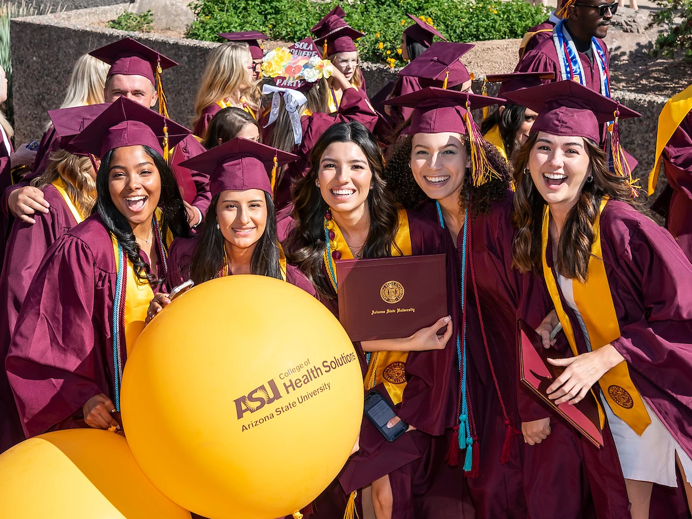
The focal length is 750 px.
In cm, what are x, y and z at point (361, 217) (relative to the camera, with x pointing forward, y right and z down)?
(355, 7, -20)

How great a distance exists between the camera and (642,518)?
3.19m

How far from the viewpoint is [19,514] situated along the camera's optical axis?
227 centimetres

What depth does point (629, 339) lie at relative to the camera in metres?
2.87

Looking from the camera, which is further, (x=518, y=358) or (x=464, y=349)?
(x=464, y=349)

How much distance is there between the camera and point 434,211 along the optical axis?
367 cm

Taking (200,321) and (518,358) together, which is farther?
(518,358)

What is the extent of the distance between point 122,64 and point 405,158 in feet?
5.90

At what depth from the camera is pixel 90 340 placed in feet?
9.92

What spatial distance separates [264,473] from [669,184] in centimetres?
364

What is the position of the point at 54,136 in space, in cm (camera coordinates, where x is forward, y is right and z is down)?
(428, -167, -71)

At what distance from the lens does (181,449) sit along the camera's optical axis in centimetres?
225

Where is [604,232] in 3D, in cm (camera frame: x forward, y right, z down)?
(293, 101, -11)

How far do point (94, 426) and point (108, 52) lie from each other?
2329 millimetres

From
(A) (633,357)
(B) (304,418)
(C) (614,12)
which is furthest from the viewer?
(C) (614,12)

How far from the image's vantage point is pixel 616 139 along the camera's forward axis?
352 cm

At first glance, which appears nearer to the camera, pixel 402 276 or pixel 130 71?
pixel 402 276

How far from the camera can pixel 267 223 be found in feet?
10.8

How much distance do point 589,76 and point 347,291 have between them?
3.00 m

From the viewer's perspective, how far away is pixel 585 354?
2.90 meters

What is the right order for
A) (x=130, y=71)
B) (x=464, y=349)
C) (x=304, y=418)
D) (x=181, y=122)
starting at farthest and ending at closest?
(x=181, y=122) → (x=130, y=71) → (x=464, y=349) → (x=304, y=418)

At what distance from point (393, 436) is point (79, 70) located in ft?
9.77

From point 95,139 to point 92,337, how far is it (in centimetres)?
89
